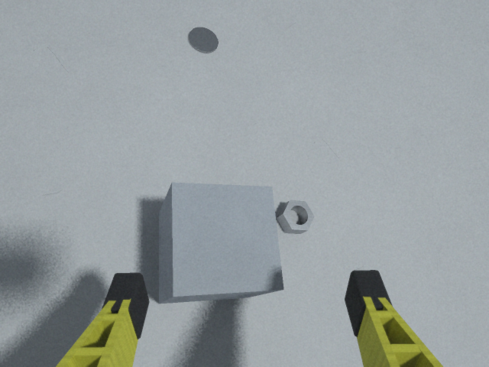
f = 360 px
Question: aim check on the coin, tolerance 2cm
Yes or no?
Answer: No.

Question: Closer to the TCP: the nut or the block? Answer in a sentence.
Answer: The block is closer.

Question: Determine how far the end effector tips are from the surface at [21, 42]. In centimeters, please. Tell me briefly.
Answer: 20.3cm from the fingertips.

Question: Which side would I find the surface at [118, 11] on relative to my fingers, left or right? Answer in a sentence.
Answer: Pretty sure it's left.

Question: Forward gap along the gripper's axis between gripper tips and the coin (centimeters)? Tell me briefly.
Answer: 19.0cm.

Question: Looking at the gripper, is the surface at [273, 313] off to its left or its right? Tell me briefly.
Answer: Right, no doubt.

